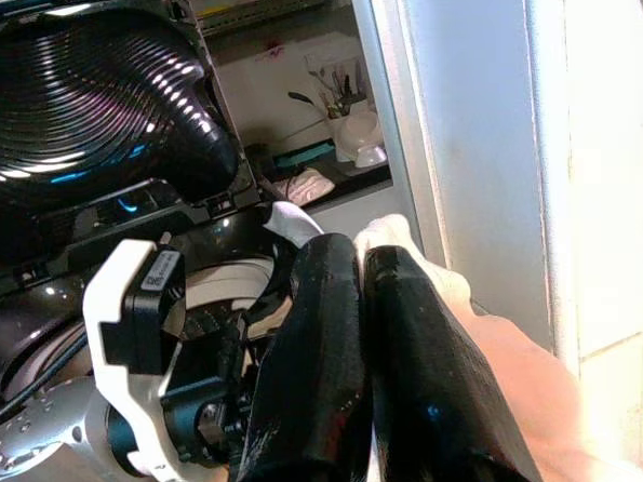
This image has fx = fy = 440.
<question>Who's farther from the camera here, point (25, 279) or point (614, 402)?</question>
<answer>point (25, 279)</answer>
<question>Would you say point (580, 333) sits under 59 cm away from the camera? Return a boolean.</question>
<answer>True</answer>
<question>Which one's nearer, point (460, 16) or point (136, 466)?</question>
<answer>point (136, 466)</answer>
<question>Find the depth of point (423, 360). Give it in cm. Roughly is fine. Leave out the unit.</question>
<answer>6</answer>
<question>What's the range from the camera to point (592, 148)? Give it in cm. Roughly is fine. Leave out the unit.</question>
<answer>23</answer>
